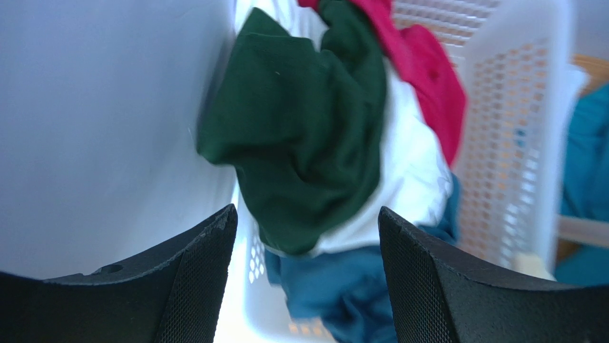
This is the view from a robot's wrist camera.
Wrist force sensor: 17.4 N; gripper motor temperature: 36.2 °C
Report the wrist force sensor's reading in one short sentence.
The wrist force sensor reads 17.4 N.
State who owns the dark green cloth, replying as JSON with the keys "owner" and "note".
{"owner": null, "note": "The photo can't show who owns the dark green cloth."}
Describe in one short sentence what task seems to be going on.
The robot seems to be sorting or picking up pieces of cloth from a white basket.
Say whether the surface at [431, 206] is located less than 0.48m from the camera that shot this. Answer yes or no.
Yes.
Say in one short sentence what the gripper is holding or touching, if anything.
The gripper doesn't appear to be holding anything, as its jaws are open above the cloths.
